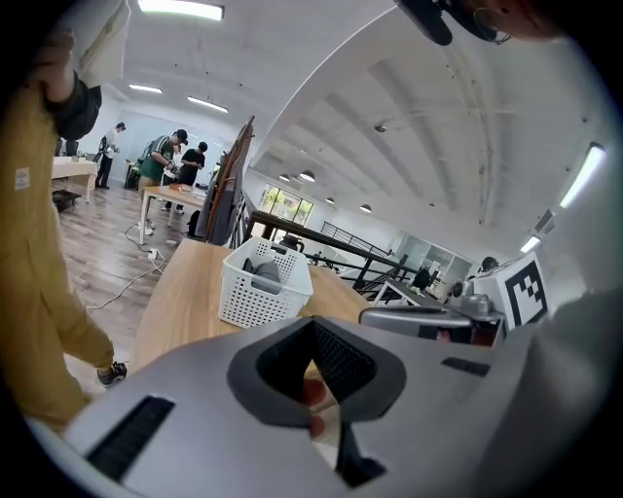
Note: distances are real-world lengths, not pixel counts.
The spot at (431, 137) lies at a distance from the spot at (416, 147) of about 1.9 ft.
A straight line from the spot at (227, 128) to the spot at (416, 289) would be 21.2 ft long.
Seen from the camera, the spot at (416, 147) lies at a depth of 8.7 ft.
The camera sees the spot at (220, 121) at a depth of 10.8 ft.
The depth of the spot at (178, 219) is 8.0 ft.
